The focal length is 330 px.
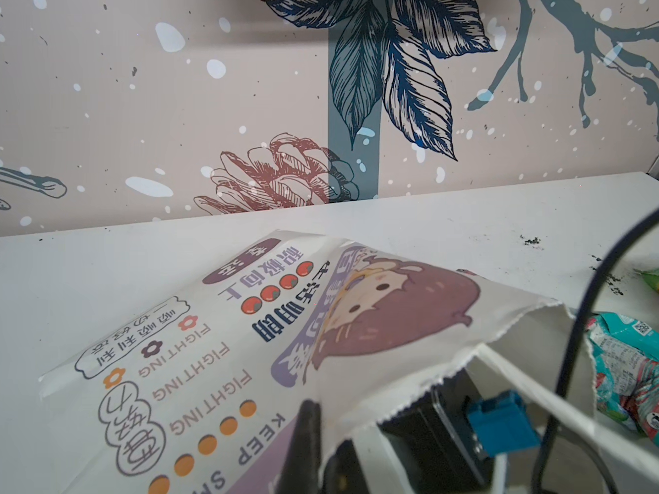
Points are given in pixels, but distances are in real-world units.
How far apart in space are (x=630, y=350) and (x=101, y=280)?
1.888 ft

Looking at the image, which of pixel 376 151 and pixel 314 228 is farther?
pixel 376 151

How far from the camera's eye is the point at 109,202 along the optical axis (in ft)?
1.636

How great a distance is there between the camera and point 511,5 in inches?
17.81

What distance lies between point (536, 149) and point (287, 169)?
445 mm

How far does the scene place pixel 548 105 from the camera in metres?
0.555

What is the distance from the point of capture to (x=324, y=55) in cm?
44.3

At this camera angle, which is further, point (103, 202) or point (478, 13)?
point (103, 202)

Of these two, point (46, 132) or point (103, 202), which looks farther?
point (103, 202)

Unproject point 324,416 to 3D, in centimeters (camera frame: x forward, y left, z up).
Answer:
(8.8, 0.1, -4.0)

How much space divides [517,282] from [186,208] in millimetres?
490

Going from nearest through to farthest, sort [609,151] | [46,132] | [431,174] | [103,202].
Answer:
1. [46,132]
2. [103,202]
3. [431,174]
4. [609,151]

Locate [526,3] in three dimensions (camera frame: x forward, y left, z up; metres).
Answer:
(0.455, -0.273, 0.318)

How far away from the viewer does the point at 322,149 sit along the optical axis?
1.712 feet

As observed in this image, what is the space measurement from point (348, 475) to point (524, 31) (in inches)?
23.45

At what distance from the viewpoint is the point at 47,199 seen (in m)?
0.476

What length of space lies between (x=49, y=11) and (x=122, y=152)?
0.166m

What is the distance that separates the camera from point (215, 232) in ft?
1.631

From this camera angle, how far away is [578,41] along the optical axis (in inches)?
19.67

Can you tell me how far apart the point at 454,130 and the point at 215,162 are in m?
0.388

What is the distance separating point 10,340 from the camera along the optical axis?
1.172 feet

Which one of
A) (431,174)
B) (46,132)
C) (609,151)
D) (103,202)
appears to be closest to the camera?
(46,132)

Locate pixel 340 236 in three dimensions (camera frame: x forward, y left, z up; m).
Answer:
(0.498, -0.016, 0.016)
